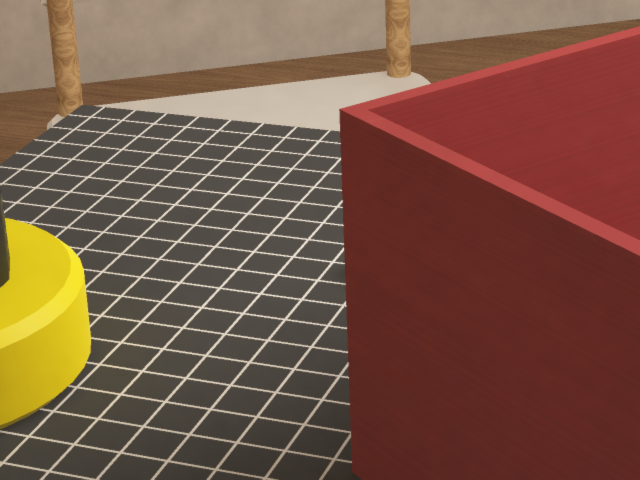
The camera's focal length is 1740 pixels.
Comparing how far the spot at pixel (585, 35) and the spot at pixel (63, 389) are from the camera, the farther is the spot at pixel (585, 35).
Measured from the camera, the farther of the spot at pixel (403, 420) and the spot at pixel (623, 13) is the spot at pixel (623, 13).
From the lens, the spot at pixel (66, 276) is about 591 mm away.
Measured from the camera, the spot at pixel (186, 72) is 3426 mm away.
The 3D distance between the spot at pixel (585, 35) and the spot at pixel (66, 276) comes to 3043 mm.
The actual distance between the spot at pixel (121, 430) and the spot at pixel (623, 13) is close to 3166 mm.
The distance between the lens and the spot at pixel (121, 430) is 565 mm.
